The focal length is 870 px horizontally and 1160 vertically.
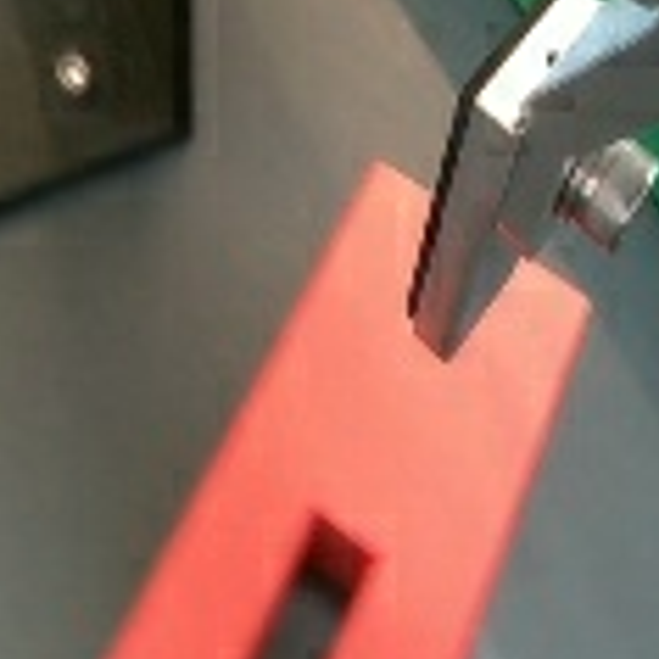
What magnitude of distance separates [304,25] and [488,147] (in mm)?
183

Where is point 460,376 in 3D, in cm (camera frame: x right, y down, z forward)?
(3.1, 0.8, 21.9)

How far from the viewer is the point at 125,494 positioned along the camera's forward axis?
222 millimetres

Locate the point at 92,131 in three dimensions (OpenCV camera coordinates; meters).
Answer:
(-0.072, -0.045, 0.255)

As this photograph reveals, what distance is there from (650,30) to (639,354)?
6.56 inches

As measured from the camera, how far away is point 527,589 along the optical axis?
0.23 m

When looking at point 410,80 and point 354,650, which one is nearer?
point 354,650

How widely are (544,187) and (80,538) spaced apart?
142mm

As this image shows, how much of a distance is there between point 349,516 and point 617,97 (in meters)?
0.11

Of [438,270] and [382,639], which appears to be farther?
[382,639]

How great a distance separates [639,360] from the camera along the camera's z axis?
257 mm

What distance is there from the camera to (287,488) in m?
0.20

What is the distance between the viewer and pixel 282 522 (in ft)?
0.65

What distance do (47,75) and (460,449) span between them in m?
0.15

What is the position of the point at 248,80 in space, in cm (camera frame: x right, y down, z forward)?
(-2.6, -6.0, 27.8)

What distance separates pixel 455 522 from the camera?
20.5cm

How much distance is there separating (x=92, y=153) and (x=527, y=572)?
0.15 meters

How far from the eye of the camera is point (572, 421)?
0.25m

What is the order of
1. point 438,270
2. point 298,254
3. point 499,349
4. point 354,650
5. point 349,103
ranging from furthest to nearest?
point 349,103
point 298,254
point 499,349
point 354,650
point 438,270

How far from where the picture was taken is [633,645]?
0.23 m

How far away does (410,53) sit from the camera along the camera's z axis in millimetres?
290

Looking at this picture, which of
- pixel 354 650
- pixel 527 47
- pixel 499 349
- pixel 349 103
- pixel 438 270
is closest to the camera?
pixel 527 47

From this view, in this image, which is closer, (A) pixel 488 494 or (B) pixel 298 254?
(A) pixel 488 494
